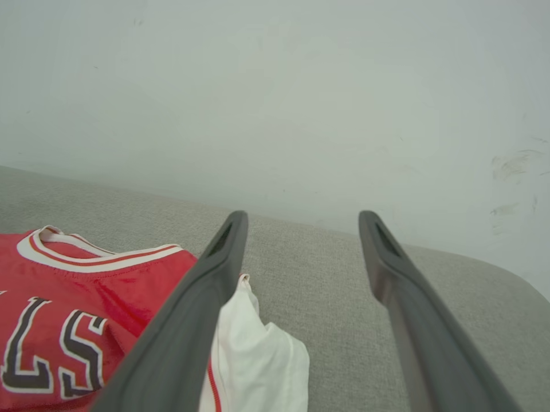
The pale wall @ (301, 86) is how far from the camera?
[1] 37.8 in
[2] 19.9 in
[2] 19.9 in

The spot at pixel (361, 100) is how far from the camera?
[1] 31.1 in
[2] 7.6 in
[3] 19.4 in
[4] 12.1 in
[3] 19.4 in

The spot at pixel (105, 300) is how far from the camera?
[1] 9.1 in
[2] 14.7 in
[1] 9.1 in

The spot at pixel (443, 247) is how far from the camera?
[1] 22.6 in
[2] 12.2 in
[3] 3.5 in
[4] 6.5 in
[1] 22.6 in

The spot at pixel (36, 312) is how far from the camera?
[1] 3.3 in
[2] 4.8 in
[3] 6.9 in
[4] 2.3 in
[3] 6.9 in

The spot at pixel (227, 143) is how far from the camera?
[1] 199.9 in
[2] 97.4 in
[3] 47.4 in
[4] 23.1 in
[4] 23.1 in

